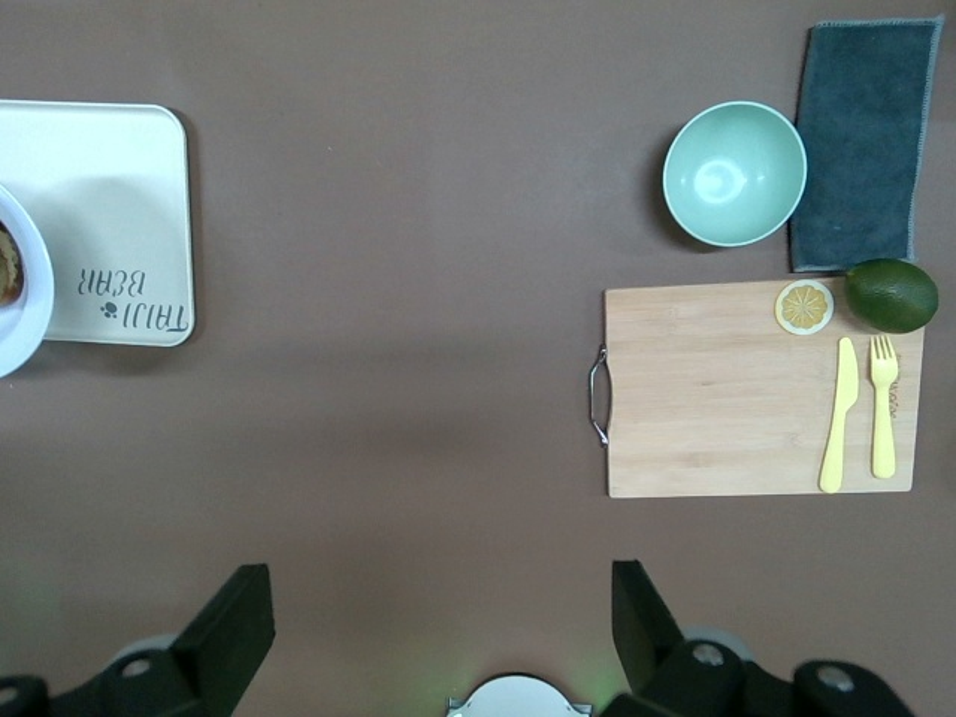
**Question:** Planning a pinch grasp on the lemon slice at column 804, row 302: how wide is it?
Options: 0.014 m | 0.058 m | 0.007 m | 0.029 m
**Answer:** 0.058 m

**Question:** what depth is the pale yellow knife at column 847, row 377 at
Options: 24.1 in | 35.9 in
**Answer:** 24.1 in

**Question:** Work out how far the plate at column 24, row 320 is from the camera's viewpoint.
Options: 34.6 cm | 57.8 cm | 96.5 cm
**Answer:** 57.8 cm

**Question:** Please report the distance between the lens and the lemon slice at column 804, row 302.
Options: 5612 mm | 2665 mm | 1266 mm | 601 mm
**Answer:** 601 mm

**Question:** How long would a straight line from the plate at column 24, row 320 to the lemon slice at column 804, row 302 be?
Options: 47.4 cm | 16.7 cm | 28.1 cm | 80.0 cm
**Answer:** 80.0 cm

